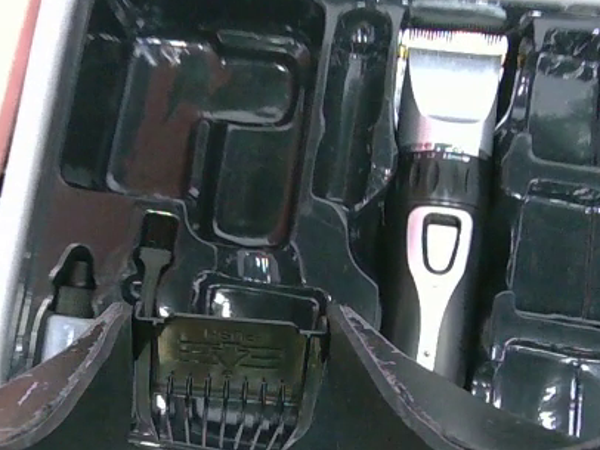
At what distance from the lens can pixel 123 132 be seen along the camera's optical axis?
0.276m

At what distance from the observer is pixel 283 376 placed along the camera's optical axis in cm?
13.2

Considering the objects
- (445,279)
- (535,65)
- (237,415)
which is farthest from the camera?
(535,65)

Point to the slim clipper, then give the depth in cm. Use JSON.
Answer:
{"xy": [442, 233], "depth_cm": 22.5}

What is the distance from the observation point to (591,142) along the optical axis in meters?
0.245

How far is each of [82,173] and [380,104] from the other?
130 mm

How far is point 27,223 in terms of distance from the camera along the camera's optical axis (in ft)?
0.738

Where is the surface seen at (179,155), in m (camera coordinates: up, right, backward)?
(0.033, -0.057, -0.272)

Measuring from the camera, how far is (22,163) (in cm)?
22.4

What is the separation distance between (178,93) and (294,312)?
4.91 inches

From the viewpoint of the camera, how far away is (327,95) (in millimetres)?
240

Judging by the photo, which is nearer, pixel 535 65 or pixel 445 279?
pixel 445 279

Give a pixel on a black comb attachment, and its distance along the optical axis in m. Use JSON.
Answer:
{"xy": [232, 381], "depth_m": 0.132}

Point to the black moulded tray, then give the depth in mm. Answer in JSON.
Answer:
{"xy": [194, 108], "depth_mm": 278}

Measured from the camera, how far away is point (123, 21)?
0.262 metres

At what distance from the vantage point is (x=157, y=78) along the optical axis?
28.0 cm

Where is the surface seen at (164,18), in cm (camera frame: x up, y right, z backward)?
(9.7, -6.3, -26.8)

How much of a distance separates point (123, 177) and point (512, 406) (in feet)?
0.640

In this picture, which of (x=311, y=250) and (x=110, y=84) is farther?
(x=110, y=84)

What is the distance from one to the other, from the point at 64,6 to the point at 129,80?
5.0cm
